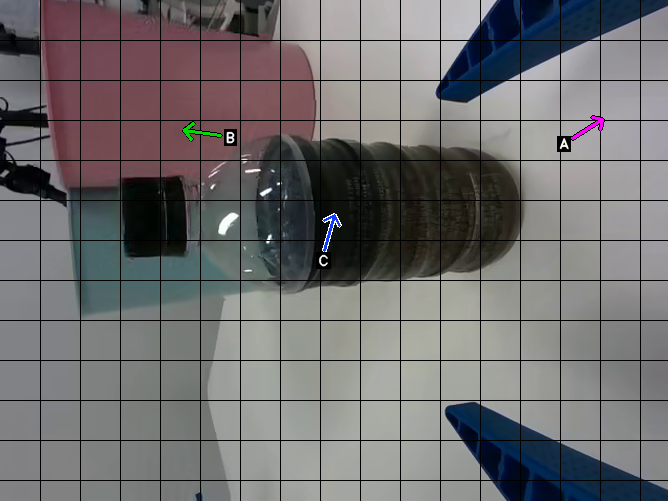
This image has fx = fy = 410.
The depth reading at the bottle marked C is 158 millimetres.
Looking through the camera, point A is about 174 millimetres away.
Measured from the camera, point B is 353 millimetres away.
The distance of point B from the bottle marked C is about 252 millimetres.
